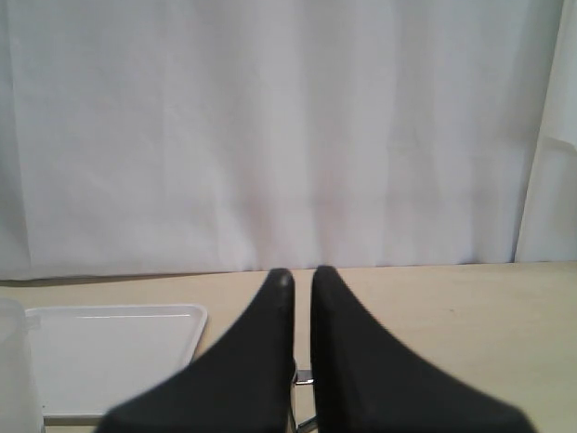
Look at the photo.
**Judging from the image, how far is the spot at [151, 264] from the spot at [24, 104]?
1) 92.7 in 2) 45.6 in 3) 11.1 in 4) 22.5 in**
3)

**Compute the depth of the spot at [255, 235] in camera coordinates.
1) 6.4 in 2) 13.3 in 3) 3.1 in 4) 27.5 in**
4)

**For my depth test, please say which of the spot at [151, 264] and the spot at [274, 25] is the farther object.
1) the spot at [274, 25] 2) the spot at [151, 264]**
2)

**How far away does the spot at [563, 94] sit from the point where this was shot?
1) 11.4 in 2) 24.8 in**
2)

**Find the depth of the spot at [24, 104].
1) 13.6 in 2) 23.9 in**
2)

